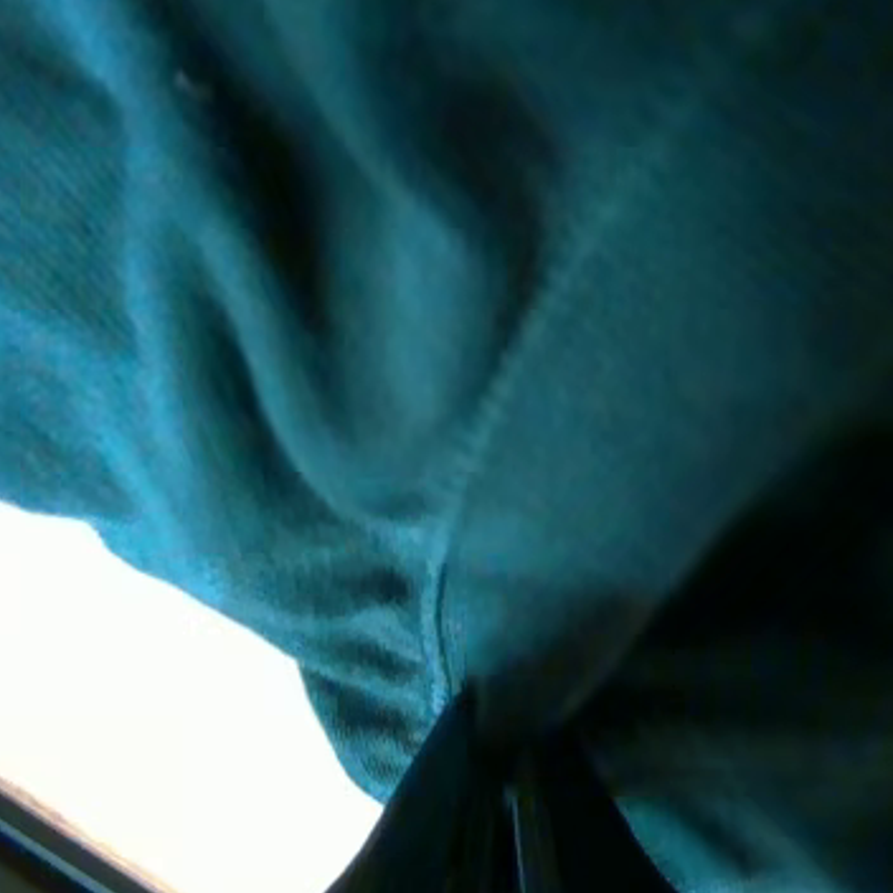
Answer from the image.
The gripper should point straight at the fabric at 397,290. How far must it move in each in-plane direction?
Depth aside, aligning with the fabric at 397,290 needs a move of 0.012 m to the left and 0.047 m up.
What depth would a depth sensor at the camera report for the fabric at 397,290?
Seen from the camera, the fabric at 397,290 lies at a depth of 0.096 m.
